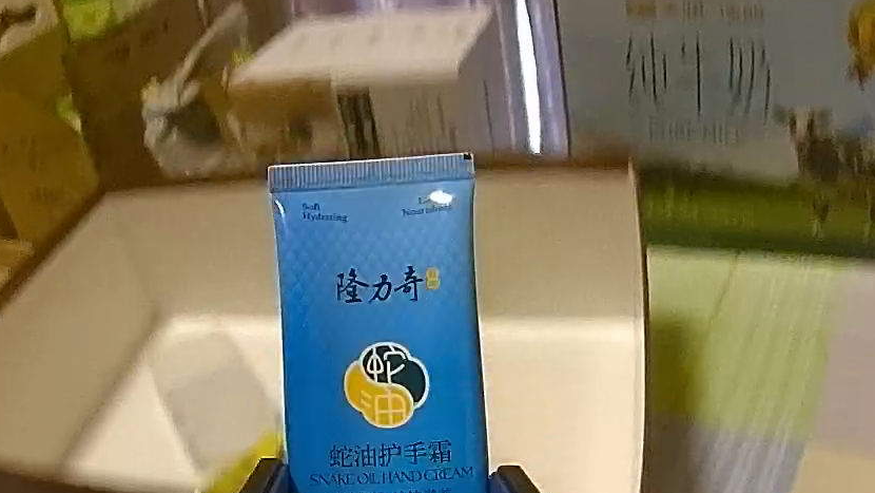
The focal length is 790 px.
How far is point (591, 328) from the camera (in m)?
0.471
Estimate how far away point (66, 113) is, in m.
1.126
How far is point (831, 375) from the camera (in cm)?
40.2
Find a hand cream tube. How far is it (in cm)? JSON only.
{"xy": [377, 236], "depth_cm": 13.8}
